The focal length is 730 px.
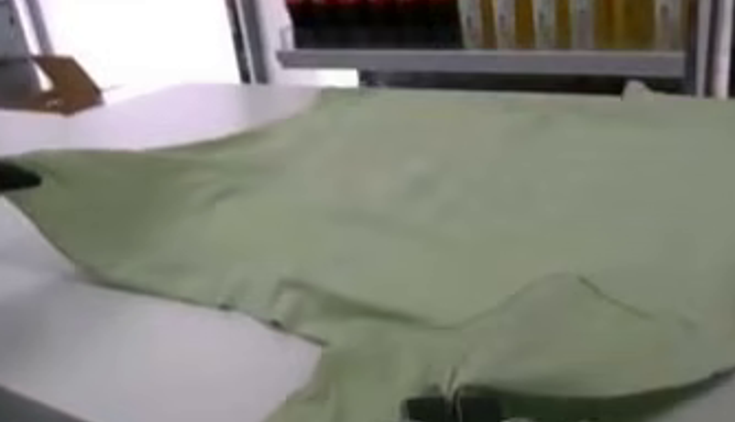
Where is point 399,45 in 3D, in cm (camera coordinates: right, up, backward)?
(6.8, 33.1, -148.3)

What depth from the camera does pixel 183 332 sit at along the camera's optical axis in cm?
42.2

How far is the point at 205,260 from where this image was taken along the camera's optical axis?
1.627 feet

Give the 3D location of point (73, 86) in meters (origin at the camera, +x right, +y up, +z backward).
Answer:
(-1.150, 0.486, -3.029)

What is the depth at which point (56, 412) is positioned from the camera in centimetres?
37.3

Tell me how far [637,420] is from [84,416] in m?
0.259

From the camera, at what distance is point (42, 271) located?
0.535 m

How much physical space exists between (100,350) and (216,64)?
2.399 m

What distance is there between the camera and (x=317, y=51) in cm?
157.7

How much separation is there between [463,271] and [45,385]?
0.234 metres

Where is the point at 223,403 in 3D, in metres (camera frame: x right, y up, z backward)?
(-0.068, -0.093, -0.354)

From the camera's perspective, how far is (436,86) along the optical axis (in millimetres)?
1675

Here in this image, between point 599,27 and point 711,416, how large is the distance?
104.9cm

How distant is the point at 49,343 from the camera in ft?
1.425

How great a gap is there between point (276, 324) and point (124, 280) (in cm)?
12.9

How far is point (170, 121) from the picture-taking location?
2.946 feet

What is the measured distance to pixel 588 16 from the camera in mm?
1235
